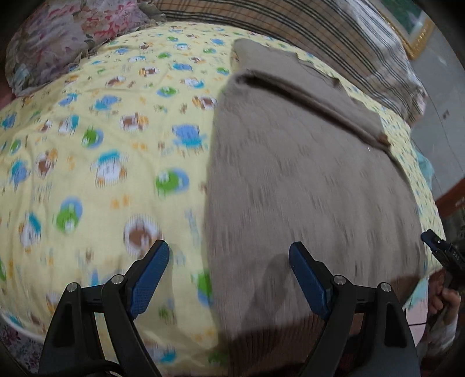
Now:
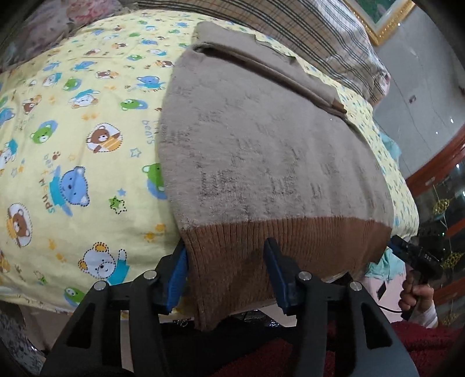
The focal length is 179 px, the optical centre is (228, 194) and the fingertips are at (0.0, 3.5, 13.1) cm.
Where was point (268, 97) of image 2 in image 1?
[320, 146]
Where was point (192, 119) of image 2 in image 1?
[244, 206]
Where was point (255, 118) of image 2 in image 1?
[309, 188]
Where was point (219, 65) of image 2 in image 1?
[265, 101]
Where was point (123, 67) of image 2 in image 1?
[154, 108]
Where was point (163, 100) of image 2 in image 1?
[207, 172]
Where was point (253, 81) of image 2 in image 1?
[303, 121]
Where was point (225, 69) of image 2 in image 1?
[273, 108]
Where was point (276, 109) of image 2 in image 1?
[329, 167]
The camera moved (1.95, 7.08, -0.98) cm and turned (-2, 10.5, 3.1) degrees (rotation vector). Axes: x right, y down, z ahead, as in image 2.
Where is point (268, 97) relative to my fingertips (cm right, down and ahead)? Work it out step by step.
In image 1: (320, 146)
Lens distortion: too large to triangulate
Depth by eye ≈ 23.5 cm
Right of the camera ≈ 5.9 cm
Down from the camera ≈ -14.5 cm
Offset = (right, down, depth) - fingertips = (5.9, -14.5, 23.5) - (0.0, 3.5, 13.1) = (5.9, -18.0, 10.4) cm
Is that point where the fingertips would close? no
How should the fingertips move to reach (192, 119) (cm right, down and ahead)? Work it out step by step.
In image 1: (244, 206)
Lens distortion: small
With the camera's turn undone = (244, 206) rotated by (2, -10.5, -3.1) degrees = (212, 200)
Shift in y = 200 - 119 = 81 px
Pixels from centre = 200 - 194 = 6 px
Depth = (focal length · move down - pixels from centre · move ahead) / shift = (179 · 7.08 - 6 · (-0.98)) / 81 = (1267.32 - (-5.88)) / 81 = 1273.2 / 81 = 15.7 cm
Right of the camera ≈ -3.4 cm
Down from the camera ≈ -7.1 cm
Offset = (right, down, depth) - fingertips = (-3.4, -7.1, 15.7) - (0.0, 3.5, 13.1) = (-3.4, -10.6, 2.6) cm
Is that point where the fingertips would close? no
